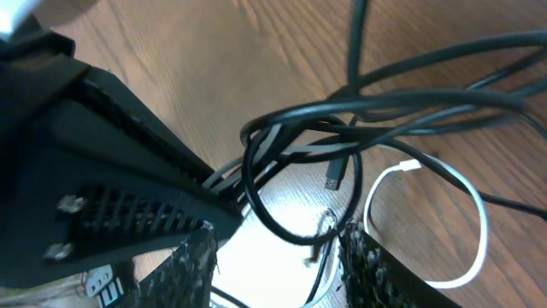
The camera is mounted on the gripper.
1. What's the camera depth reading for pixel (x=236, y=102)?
379 millimetres
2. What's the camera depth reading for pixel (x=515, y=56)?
240 millimetres
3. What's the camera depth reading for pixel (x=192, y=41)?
439 millimetres
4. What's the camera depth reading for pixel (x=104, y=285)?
410 millimetres
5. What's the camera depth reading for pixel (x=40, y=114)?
74 millimetres
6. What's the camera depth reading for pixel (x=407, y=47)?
284 millimetres
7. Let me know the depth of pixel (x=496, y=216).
231 millimetres
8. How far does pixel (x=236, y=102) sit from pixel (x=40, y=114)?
311 millimetres
